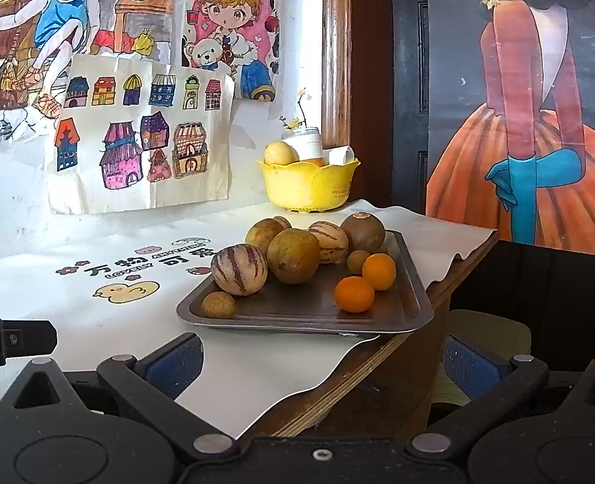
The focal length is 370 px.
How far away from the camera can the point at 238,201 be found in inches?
30.99

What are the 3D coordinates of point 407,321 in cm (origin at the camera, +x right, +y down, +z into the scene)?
(8.6, 6.3, 27.8)

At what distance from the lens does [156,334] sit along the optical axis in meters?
0.275

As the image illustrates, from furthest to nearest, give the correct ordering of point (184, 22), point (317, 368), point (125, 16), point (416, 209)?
point (416, 209) → point (184, 22) → point (125, 16) → point (317, 368)

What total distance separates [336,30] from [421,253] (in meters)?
0.590

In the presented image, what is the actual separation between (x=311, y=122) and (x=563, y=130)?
2.043ft

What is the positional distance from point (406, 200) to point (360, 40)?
0.450 meters

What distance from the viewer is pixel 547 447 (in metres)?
0.045

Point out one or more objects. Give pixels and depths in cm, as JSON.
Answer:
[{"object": "pale yellow fruit", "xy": [280, 153], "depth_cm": 68.0}, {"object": "white printed mat", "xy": [85, 292], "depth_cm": 34.8}, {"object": "poster", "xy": [543, 102], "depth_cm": 71.1}, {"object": "white jar", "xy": [306, 142], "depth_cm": 71.1}, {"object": "striped melon-like fruit", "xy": [239, 270], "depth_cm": 33.1}, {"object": "metal tray", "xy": [411, 297], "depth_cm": 30.2}]

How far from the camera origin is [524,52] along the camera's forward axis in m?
0.703

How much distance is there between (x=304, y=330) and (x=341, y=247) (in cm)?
16.6

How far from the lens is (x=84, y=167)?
1.716 feet

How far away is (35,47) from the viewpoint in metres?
0.404

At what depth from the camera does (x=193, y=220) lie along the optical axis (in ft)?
2.257

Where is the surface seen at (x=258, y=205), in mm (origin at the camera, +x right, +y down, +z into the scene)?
(-86, -80, 819)

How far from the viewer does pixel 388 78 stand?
908 millimetres

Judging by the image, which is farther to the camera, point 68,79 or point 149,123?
point 149,123

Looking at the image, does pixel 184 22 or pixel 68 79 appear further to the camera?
pixel 184 22
